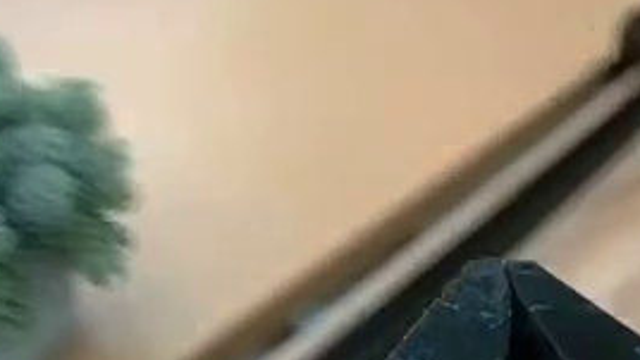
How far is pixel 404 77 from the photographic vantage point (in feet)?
1.86

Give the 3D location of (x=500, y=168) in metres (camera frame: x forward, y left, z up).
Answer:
(0.487, -0.116, 0.008)

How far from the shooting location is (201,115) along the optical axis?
21.18 inches

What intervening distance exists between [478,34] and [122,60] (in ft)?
0.93

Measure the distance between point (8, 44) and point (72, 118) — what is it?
396 millimetres

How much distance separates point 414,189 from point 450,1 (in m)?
0.30

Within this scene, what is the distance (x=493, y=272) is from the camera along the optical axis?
9.9 centimetres

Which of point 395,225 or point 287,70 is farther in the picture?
point 287,70

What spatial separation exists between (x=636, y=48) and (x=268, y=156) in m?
0.29

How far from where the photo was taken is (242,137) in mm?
510

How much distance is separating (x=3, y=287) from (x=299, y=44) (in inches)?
15.33

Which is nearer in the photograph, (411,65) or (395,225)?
(395,225)

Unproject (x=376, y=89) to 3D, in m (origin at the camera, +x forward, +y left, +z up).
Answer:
(0.556, -0.042, 0.065)

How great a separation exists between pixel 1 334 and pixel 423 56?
0.39 m

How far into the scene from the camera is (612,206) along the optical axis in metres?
0.41

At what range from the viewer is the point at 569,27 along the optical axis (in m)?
0.63

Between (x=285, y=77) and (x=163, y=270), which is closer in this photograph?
(x=163, y=270)

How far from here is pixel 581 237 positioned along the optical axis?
39.4 cm

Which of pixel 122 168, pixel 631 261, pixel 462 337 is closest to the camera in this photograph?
pixel 462 337

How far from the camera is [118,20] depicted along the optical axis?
27.05 inches

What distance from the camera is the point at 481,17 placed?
0.66m

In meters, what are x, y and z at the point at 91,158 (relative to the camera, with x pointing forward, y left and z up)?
(0.298, 0.083, 0.008)

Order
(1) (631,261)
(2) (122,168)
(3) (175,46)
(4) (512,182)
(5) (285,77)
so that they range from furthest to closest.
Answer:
(3) (175,46), (5) (285,77), (4) (512,182), (1) (631,261), (2) (122,168)
